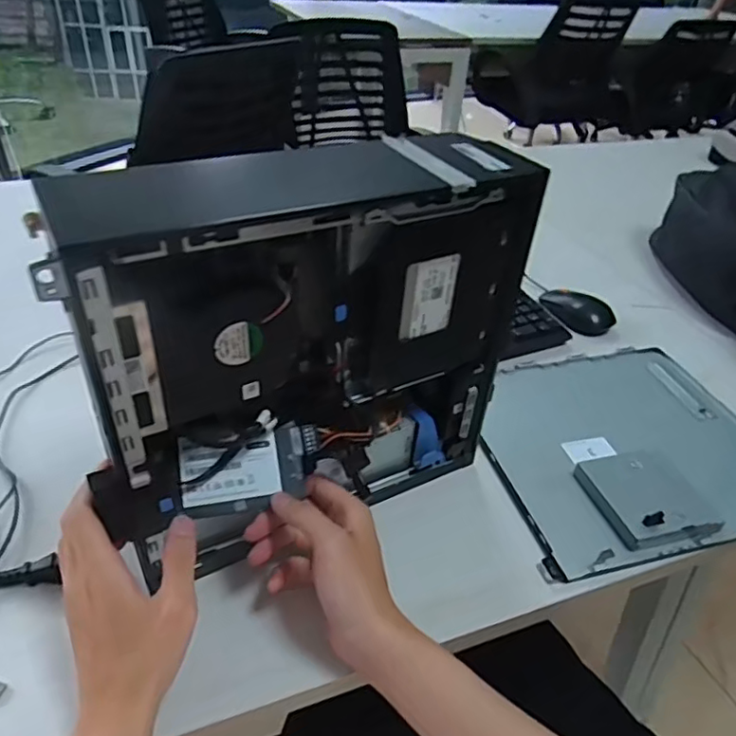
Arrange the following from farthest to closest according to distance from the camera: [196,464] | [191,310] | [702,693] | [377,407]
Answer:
1. [702,693]
2. [377,407]
3. [196,464]
4. [191,310]

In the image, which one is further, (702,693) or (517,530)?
(702,693)

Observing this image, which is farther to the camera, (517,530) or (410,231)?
(517,530)

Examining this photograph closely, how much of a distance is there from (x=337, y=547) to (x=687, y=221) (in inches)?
30.96

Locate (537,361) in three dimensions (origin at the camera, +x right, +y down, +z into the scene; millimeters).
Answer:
(204, -7, 725)

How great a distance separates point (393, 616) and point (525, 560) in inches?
6.20

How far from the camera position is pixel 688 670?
3.779 feet

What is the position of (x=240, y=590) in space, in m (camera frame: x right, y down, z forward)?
(-0.099, 0.173, 0.469)

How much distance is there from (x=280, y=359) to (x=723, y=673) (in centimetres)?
127.2

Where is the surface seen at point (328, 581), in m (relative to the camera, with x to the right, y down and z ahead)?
(-0.026, 0.142, 0.400)

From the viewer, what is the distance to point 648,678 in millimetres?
1039

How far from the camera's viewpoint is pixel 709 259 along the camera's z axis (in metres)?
0.841

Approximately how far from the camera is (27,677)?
408 mm

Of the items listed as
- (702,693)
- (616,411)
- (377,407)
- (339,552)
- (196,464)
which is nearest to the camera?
(339,552)

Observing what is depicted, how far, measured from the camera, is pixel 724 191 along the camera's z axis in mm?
907

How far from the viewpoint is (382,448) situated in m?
0.542

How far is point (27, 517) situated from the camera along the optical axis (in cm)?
50.2

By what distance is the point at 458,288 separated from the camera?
1.464ft

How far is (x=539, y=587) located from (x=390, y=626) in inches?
6.13

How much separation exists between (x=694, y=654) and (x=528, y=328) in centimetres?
88.8

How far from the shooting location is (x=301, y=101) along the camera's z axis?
2.166 metres

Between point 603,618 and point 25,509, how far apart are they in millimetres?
1000

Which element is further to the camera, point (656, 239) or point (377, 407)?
point (656, 239)
